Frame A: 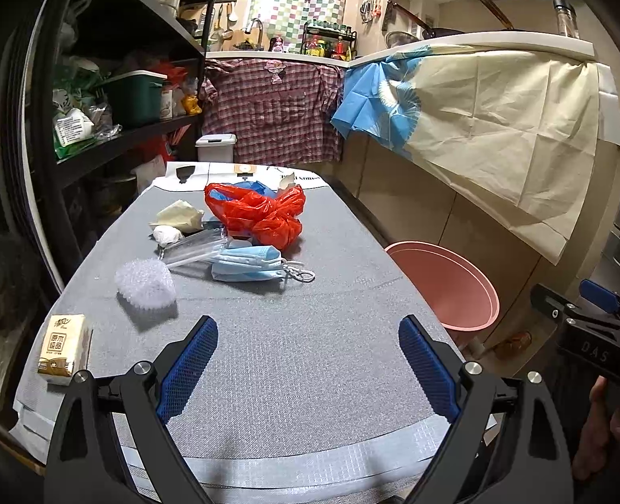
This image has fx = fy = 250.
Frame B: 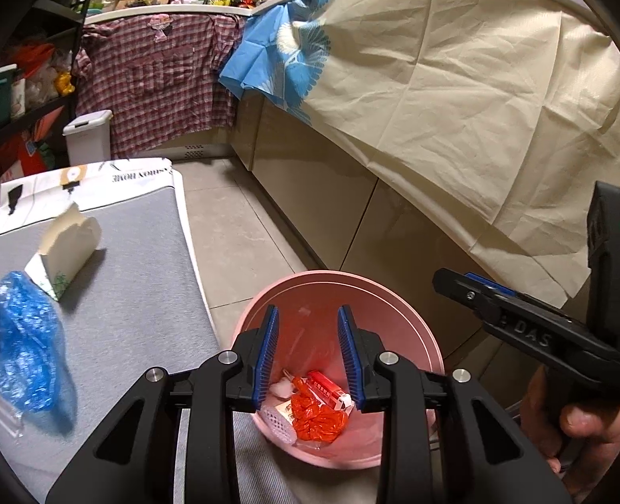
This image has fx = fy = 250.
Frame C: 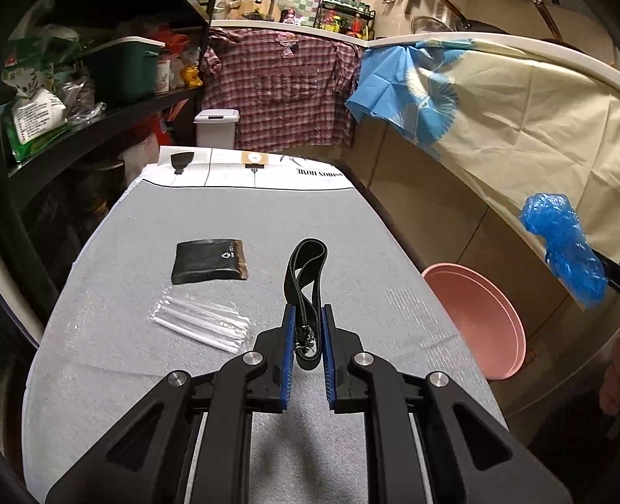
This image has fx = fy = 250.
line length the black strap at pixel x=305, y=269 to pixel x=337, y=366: 7 centimeters
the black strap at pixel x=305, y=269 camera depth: 14 centimeters
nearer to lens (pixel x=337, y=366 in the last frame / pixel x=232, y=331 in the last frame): pixel x=337, y=366 in the last frame
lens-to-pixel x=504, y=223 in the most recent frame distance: 43 centimeters
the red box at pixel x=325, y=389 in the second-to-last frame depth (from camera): 41 centimeters
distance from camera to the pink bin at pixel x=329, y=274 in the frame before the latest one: 33 centimeters
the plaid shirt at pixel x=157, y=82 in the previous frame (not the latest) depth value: 72 centimeters
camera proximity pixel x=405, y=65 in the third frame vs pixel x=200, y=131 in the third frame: pixel x=405, y=65 in the third frame
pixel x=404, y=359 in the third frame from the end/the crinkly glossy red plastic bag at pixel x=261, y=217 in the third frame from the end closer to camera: pixel x=404, y=359 in the third frame from the end
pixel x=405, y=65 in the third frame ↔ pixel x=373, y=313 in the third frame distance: 88 centimeters
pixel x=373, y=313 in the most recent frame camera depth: 25 centimeters
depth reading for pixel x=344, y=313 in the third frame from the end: 26 centimeters
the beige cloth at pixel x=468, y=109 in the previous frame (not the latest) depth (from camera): 21 centimeters
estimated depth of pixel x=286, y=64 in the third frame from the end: 104 centimeters
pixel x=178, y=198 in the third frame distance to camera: 37 centimeters
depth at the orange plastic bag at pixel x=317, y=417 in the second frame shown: 34 centimeters
